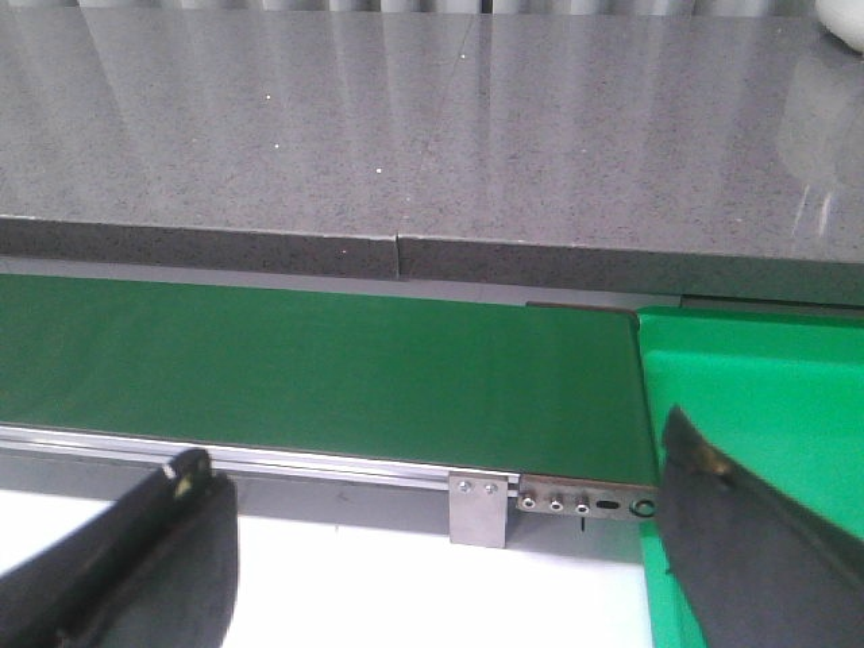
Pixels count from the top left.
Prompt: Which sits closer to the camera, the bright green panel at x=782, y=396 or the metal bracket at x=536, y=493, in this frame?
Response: metal bracket

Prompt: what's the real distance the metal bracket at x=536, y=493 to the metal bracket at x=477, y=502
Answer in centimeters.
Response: 4

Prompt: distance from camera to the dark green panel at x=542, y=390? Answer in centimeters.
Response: 42

